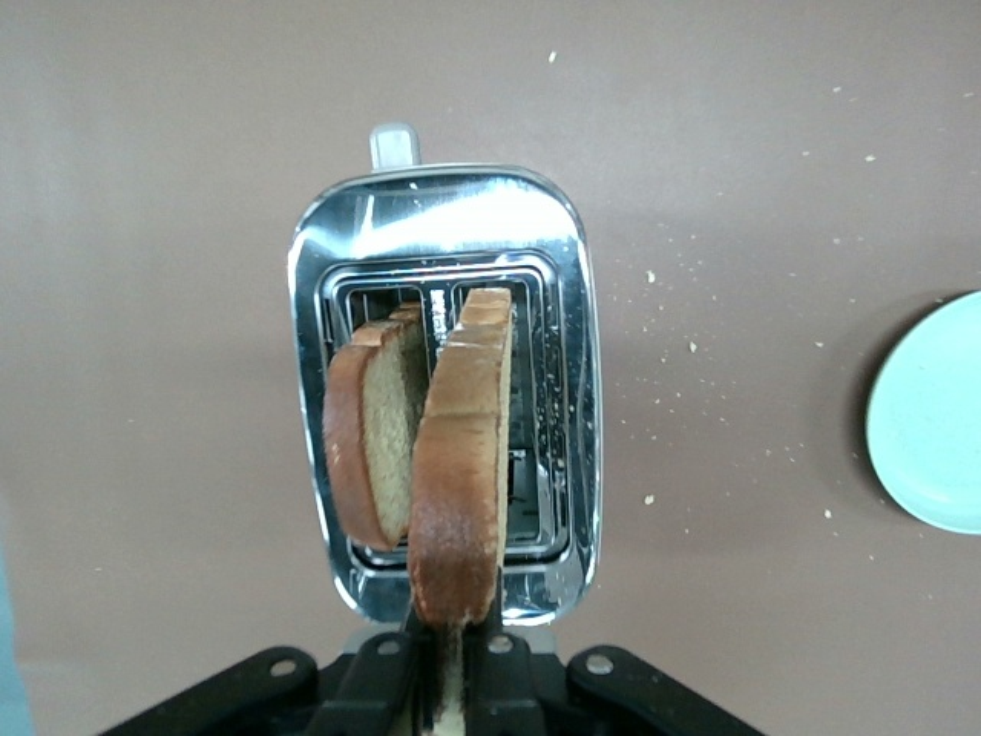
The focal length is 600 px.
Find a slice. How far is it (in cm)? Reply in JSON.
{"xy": [376, 374], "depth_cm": 27.5}
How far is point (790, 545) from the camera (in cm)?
50.5
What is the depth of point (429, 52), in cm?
43.6
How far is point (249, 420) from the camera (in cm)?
49.6
